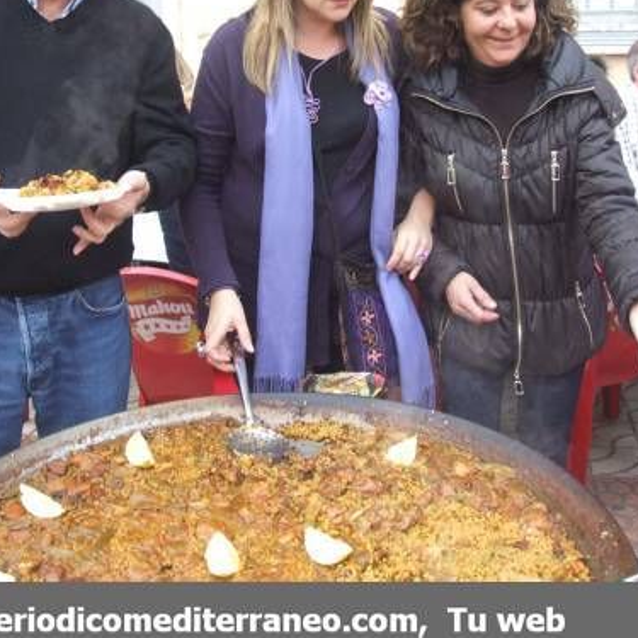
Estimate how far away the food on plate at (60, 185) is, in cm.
202.1
